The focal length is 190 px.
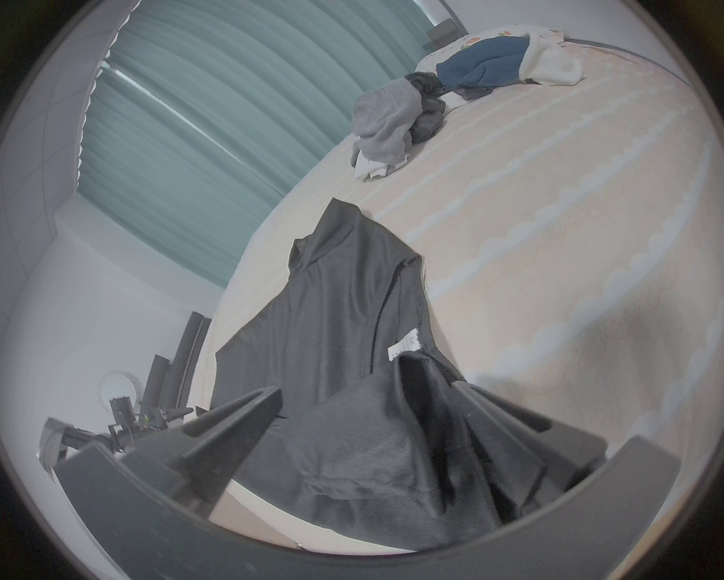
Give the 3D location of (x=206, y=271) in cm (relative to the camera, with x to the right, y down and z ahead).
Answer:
(-201.0, -24.6, 212.3)

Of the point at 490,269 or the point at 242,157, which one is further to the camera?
the point at 242,157

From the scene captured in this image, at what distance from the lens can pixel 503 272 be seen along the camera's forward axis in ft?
0.401

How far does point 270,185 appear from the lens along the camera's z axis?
144.6 centimetres

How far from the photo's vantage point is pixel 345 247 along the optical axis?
0.870 feet

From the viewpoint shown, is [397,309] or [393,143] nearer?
[397,309]

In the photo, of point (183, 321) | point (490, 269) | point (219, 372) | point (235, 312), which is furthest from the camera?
point (183, 321)

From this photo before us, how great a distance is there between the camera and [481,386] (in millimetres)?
100

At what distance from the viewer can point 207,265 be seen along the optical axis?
2089 millimetres

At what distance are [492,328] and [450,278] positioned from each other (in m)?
0.053

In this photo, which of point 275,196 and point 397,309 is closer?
point 397,309

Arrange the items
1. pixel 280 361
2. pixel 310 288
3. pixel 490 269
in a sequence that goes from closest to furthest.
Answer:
pixel 490 269 → pixel 280 361 → pixel 310 288

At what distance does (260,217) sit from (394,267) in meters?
1.909

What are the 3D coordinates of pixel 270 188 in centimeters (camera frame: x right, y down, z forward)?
(-77.5, -86.5, 146.7)

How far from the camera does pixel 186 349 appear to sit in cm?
162.1

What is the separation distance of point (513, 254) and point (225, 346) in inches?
24.79

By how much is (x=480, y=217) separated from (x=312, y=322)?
0.218m

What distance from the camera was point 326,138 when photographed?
1192 millimetres

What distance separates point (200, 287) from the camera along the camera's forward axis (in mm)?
2010

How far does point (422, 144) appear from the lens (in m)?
0.298

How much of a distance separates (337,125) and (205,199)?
4.608 ft

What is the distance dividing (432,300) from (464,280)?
0.029m

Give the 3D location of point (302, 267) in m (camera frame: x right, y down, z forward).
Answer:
(-0.102, -0.039, 0.326)
